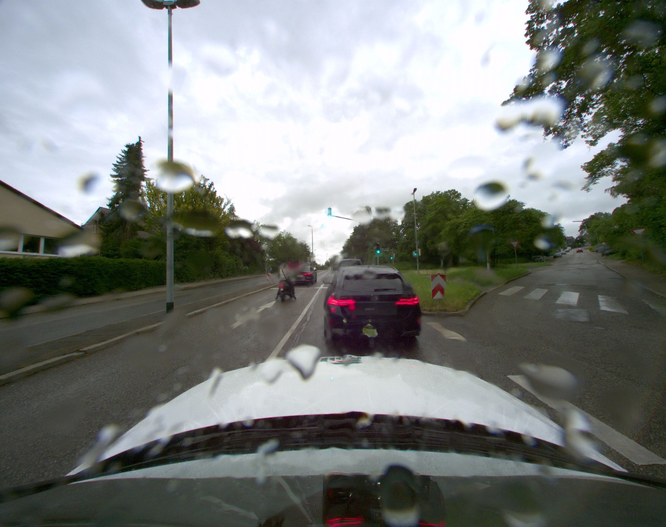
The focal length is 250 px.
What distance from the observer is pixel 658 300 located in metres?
7.95

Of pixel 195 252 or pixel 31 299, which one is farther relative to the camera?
pixel 195 252

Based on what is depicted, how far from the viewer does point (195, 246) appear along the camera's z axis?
2590 centimetres

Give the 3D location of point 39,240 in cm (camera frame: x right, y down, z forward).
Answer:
(-2618, -187, 2192)

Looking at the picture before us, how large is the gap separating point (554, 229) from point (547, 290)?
59946 millimetres

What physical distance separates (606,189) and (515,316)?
49.2 m

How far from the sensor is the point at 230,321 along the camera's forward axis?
7.04 m

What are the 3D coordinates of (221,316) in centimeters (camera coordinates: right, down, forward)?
(-360, 166, 769)

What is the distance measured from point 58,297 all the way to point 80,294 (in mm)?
1043

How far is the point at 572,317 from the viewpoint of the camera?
6.26 m

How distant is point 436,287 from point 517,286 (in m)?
8.15

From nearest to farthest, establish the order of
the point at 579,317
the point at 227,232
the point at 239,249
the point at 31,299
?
the point at 579,317
the point at 31,299
the point at 227,232
the point at 239,249

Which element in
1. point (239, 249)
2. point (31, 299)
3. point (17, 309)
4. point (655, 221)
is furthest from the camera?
point (239, 249)

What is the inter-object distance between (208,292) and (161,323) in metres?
9.89

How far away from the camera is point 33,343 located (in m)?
5.37

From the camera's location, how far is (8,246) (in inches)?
843

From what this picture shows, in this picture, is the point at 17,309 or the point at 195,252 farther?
the point at 195,252

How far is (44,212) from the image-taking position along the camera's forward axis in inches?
757

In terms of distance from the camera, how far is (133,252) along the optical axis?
23.2 meters

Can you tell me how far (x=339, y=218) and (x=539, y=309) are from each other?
575 inches

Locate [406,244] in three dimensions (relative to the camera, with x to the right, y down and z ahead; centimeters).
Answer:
(1334, -331, 4860)

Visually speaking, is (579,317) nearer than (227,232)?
Yes

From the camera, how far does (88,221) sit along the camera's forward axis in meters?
34.4
